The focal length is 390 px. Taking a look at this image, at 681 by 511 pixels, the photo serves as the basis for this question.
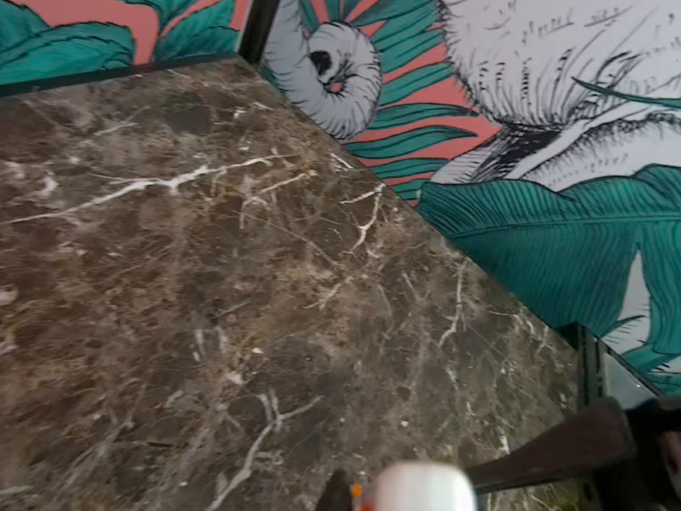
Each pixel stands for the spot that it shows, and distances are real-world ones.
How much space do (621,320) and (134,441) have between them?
703 millimetres

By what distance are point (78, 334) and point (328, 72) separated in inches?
20.86

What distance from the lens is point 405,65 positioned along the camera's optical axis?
614 millimetres

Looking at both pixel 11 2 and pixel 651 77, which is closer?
pixel 11 2

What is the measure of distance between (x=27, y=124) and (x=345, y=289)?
0.332 meters

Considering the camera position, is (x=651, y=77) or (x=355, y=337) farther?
(x=651, y=77)

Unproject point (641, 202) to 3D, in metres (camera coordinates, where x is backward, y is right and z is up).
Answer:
(-0.527, 0.445, 0.074)

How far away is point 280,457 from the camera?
0.319 m

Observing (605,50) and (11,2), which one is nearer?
(11,2)

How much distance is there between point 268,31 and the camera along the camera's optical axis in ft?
2.286

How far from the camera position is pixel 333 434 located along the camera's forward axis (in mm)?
349

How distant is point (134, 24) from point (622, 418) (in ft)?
2.034

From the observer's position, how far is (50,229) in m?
0.357

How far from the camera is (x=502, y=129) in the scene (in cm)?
58.1

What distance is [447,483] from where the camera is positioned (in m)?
0.062

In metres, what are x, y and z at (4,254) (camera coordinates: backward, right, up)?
(-0.330, -0.245, 0.000)

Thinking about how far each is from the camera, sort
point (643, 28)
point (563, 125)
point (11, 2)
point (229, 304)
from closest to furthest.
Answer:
point (229, 304), point (11, 2), point (643, 28), point (563, 125)

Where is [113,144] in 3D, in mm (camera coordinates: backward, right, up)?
(-441, -226, 105)

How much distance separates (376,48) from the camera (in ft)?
2.053

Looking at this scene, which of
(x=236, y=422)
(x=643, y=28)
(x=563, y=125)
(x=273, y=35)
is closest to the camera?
(x=236, y=422)

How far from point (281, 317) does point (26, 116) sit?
0.961 ft

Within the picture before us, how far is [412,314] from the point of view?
48.4 cm

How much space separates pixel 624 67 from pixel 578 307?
0.361 meters
